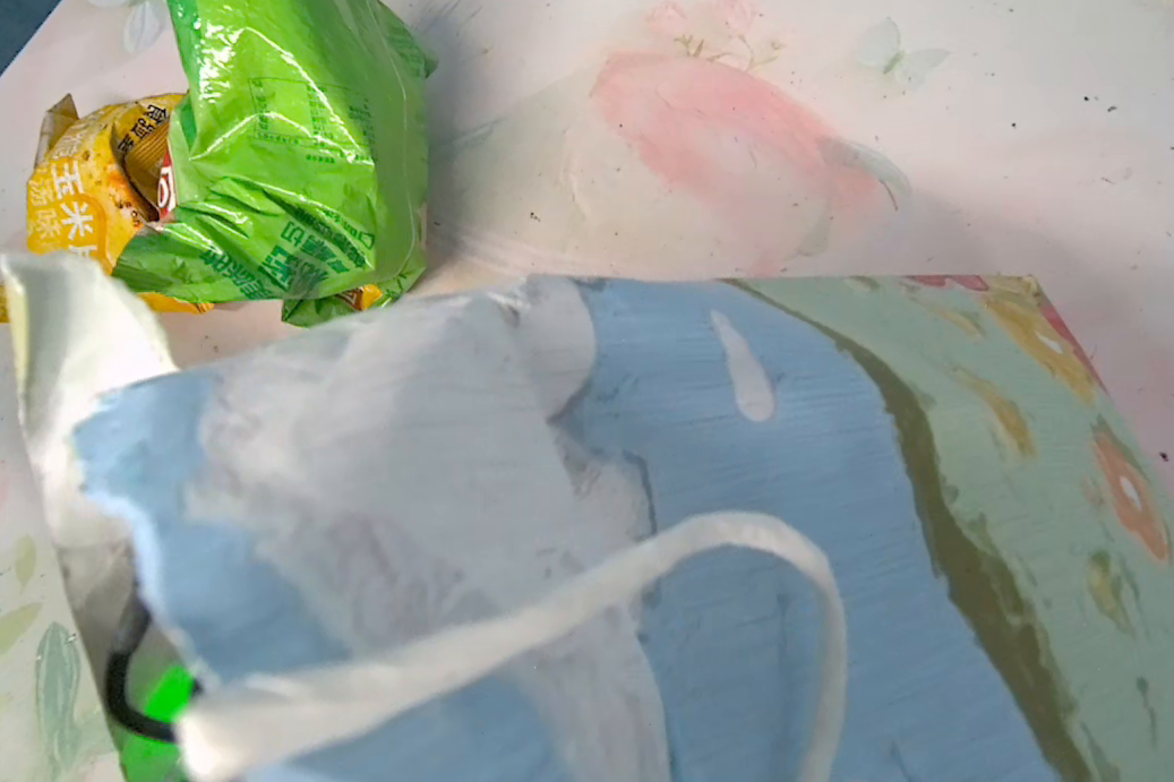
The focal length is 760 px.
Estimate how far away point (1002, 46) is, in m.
0.401
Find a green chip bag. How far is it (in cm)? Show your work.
Location: (280, 113)
Opposite edges: (179, 55), (428, 75)
Apparent span = √((428 - 179)² + (75 - 55)²) = 250 px
Actual span ≈ 10.5 cm
Distance = focal length · actual span / apparent span = 760 · 10.5 / 250 = 31.9 cm
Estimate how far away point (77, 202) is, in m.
0.387
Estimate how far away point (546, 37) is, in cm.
44.5
